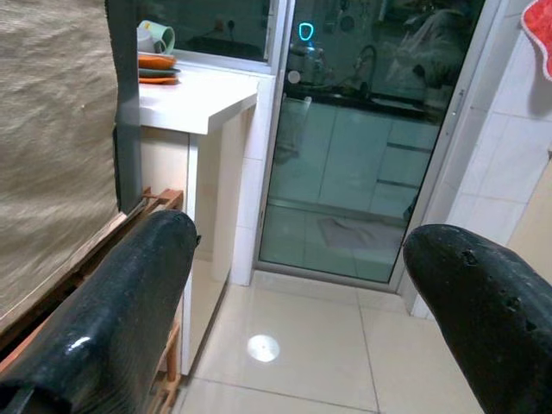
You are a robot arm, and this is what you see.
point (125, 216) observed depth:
481mm
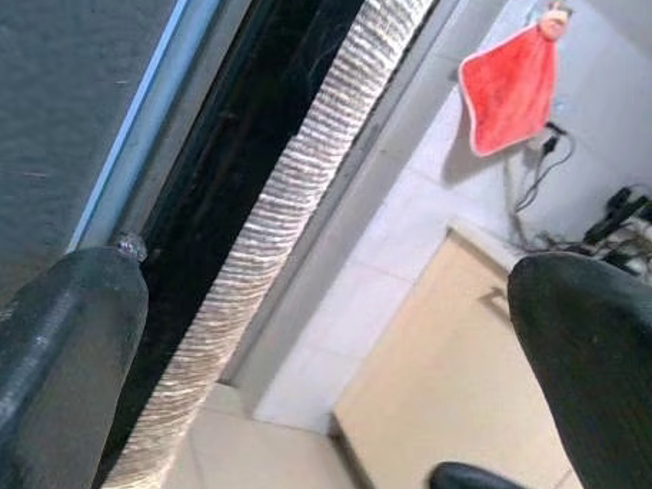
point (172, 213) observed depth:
96mm
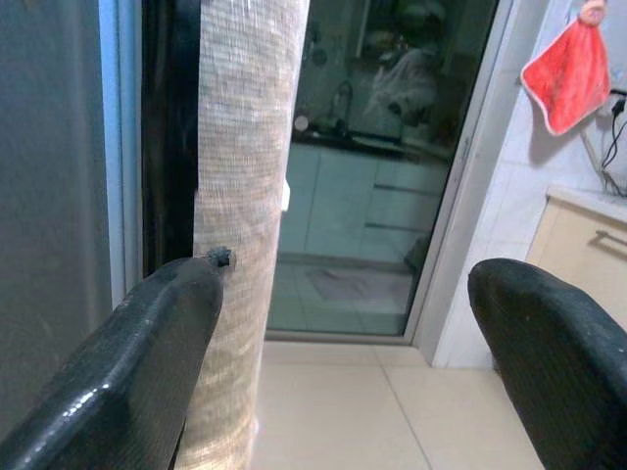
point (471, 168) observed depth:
1108mm
